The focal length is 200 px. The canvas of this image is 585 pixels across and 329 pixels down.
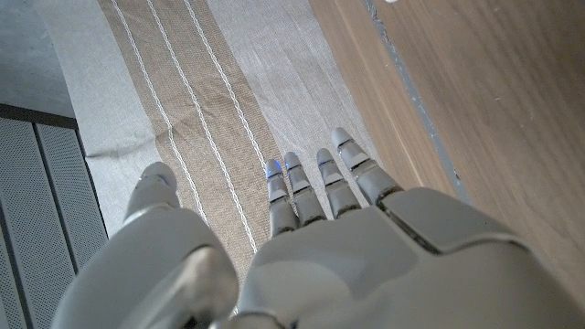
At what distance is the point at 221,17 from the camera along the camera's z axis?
0.591m

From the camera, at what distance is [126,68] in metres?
0.656

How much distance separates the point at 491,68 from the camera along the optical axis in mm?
136

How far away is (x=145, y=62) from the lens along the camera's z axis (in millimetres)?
641

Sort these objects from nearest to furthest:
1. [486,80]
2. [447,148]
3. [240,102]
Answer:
[486,80]
[447,148]
[240,102]

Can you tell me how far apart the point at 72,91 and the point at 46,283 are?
0.892 metres

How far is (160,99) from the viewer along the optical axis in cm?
62.7

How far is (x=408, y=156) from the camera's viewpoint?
334mm

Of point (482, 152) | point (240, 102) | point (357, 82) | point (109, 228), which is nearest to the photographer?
point (482, 152)

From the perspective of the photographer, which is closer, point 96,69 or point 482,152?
point 482,152

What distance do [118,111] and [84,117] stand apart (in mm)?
142

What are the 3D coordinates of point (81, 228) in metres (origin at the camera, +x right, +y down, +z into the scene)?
(-1.176, 0.306, 1.160)

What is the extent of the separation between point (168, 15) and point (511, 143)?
82.9 centimetres

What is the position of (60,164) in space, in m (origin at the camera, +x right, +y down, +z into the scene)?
(-1.332, -0.030, 1.193)

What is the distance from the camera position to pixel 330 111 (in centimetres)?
52.0

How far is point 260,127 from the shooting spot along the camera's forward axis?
0.553 m

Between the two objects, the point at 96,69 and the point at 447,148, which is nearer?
the point at 447,148

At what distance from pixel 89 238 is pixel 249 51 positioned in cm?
137.5

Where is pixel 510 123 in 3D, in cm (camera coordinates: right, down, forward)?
(15.1, -2.9, 13.8)

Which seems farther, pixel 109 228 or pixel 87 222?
pixel 87 222

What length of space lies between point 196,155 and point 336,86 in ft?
1.386

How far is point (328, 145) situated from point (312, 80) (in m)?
0.164

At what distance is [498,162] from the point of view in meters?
0.161
